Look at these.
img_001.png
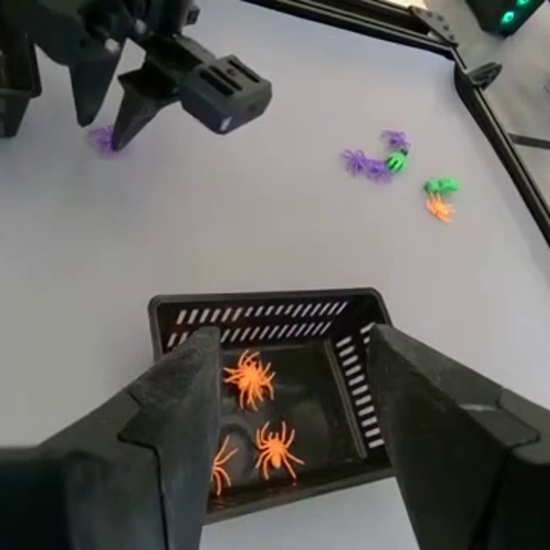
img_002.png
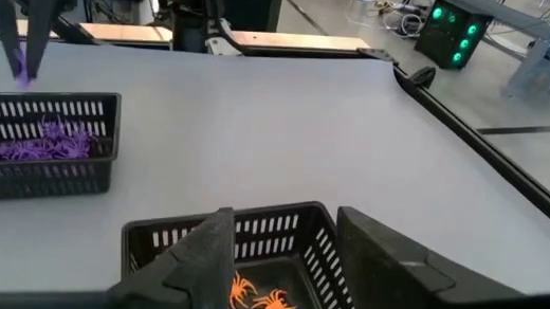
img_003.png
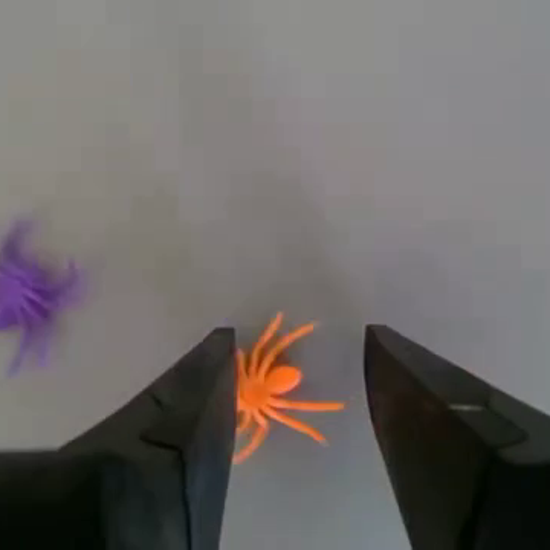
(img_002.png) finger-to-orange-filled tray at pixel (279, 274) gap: 18.3 cm
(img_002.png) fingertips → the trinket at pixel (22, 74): 23.4 cm
